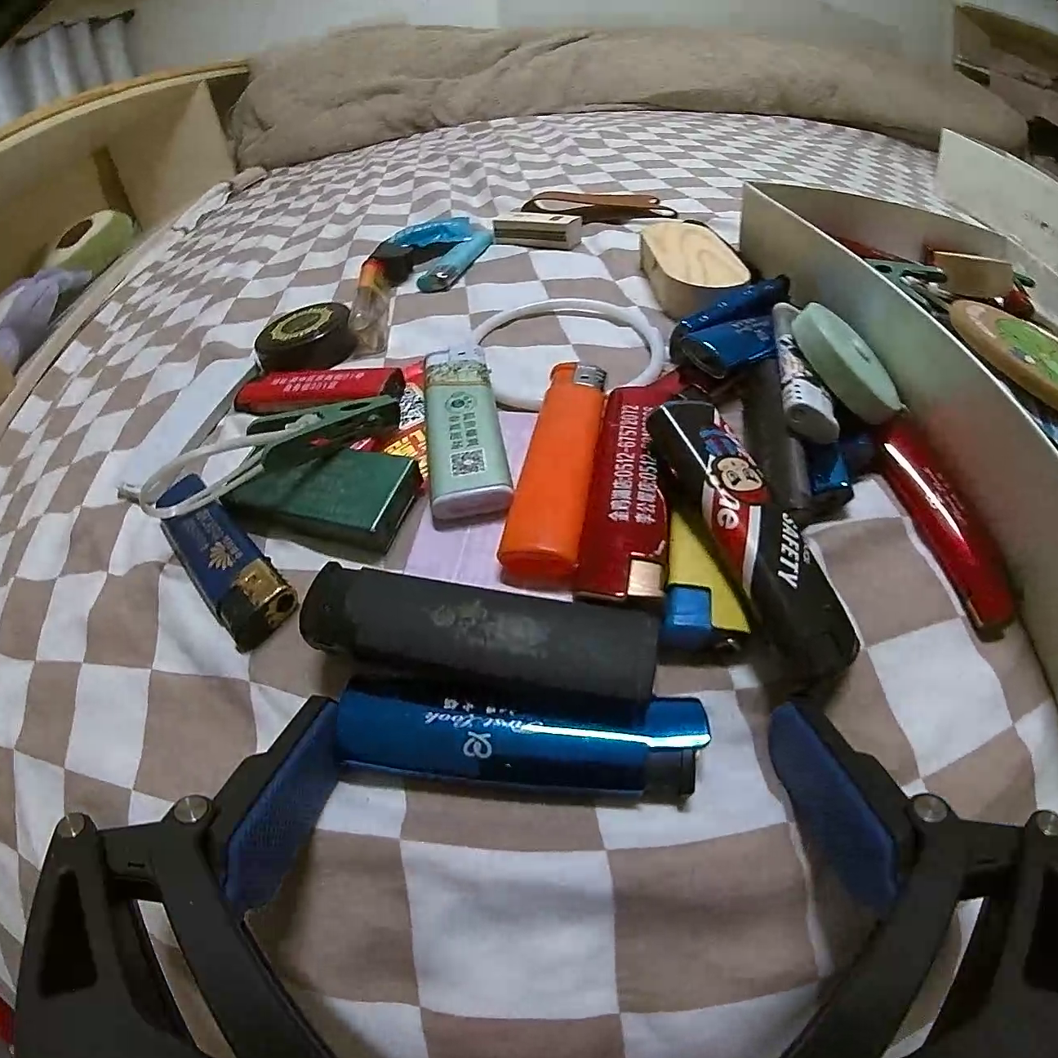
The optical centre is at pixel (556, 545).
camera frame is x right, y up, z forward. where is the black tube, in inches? [-0.6, -0.5, 3.7]
